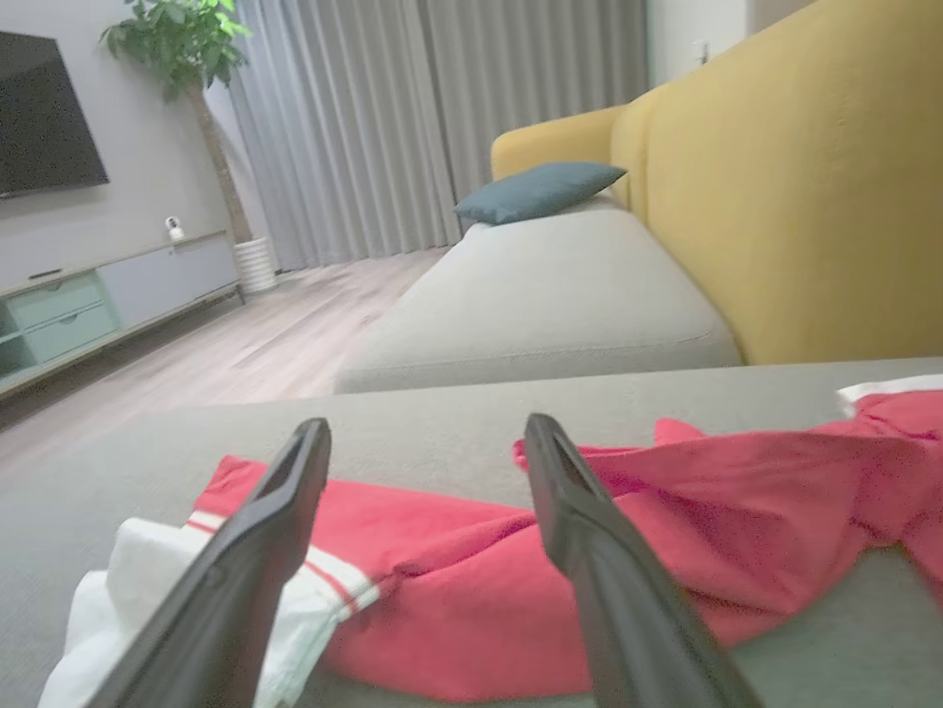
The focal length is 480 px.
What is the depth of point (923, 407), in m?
0.225
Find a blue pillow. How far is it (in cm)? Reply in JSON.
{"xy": [549, 188], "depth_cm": 161.2}
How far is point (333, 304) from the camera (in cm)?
271.8
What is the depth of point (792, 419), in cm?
31.0
